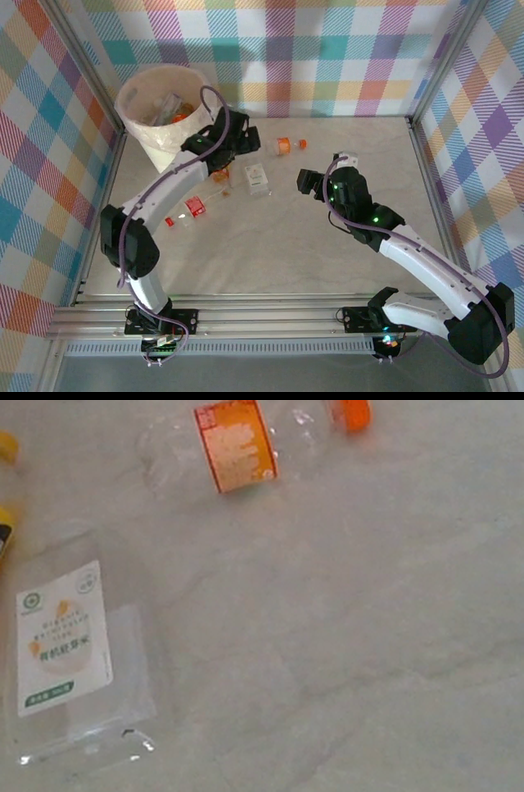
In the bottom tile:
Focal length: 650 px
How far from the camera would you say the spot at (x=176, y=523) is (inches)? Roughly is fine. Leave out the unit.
18
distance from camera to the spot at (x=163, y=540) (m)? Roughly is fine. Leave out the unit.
0.45
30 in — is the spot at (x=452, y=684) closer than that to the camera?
yes
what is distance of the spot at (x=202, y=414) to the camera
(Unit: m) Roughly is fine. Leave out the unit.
0.41
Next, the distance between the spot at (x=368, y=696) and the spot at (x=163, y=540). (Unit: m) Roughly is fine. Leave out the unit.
0.18
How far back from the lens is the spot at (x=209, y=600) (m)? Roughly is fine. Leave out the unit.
0.41
